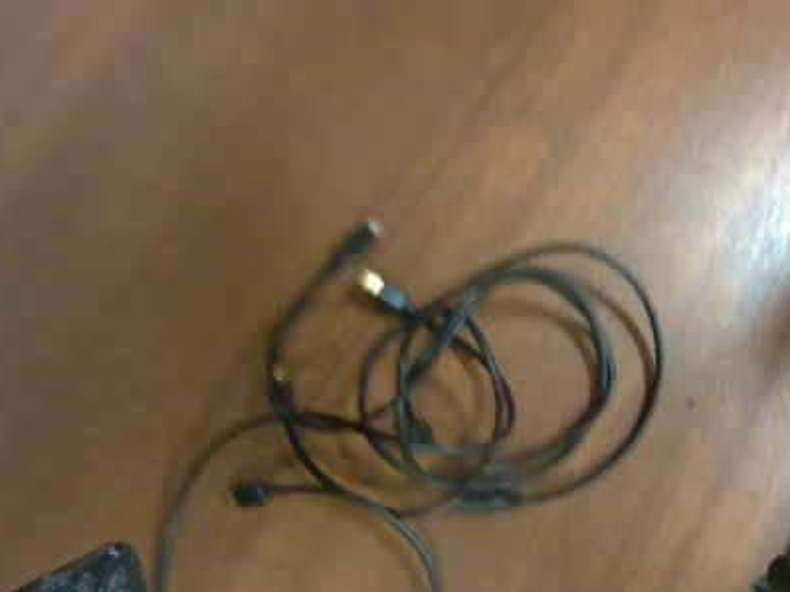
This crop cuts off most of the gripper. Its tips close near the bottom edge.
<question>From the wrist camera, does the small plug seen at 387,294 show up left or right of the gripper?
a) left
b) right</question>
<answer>a)</answer>
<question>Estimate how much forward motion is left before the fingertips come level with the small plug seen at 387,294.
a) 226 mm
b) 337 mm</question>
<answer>b)</answer>
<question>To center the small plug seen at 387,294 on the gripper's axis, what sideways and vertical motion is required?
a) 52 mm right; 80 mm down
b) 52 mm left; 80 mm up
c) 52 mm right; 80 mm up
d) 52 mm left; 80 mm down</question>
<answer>d)</answer>
